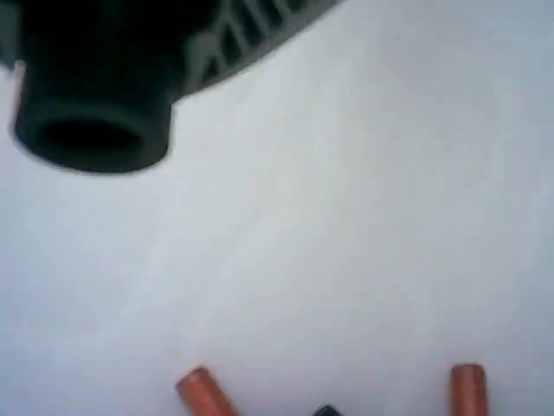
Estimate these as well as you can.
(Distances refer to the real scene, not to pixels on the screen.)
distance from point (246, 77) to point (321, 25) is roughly 49mm
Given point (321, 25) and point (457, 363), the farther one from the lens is point (457, 363).
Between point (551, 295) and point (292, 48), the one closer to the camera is point (292, 48).
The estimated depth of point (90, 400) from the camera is 260mm.
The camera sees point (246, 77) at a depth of 218mm.
